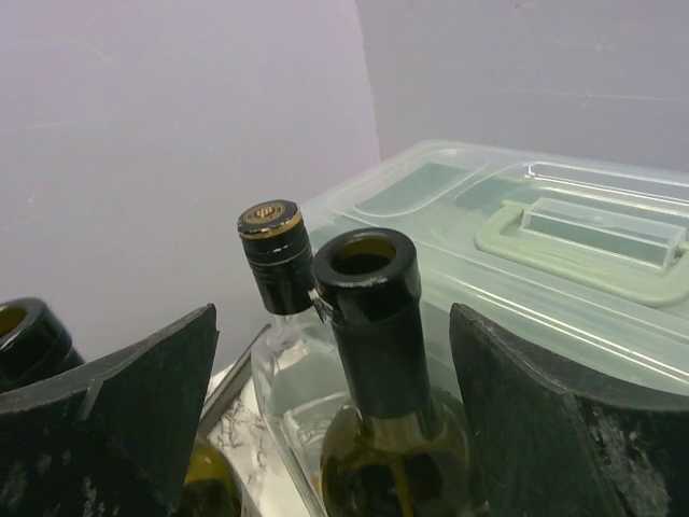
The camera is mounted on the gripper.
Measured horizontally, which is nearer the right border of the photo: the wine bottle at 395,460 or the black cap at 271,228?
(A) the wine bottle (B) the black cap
A
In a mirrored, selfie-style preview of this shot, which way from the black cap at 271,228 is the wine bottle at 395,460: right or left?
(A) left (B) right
A
